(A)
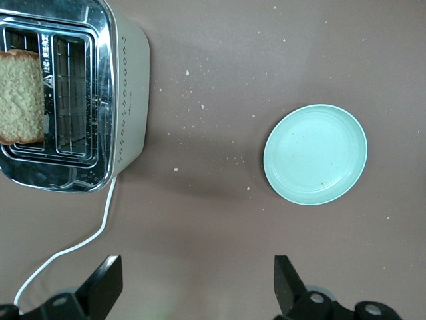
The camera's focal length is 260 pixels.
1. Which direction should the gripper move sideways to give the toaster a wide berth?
right
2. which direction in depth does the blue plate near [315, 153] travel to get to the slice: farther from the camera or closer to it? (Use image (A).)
closer
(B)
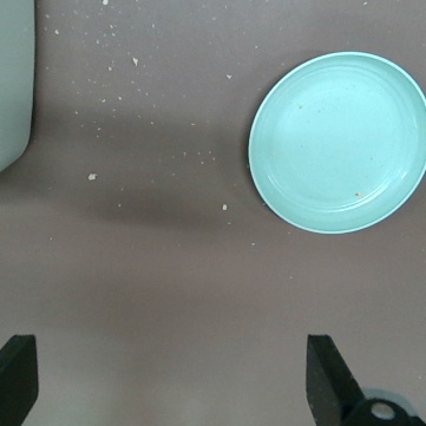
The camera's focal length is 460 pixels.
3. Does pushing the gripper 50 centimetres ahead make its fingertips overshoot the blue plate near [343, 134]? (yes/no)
yes
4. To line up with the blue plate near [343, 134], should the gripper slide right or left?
right
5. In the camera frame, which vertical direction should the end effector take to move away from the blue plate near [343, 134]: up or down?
down
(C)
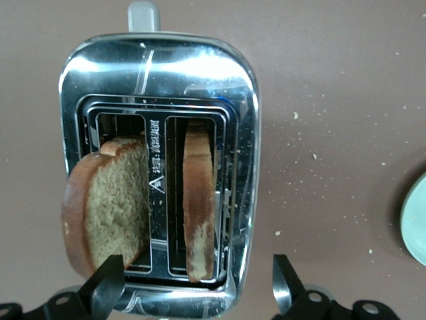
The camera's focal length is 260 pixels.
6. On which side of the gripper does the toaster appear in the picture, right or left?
left
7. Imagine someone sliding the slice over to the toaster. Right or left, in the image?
left
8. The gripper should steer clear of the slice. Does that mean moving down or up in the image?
down
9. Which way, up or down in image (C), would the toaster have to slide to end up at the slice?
down
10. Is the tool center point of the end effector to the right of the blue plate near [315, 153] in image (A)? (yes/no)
no
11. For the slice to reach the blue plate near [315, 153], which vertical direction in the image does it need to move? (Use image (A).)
down
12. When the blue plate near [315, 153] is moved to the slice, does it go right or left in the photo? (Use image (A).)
left
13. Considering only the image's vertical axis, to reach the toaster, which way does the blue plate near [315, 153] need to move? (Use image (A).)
up
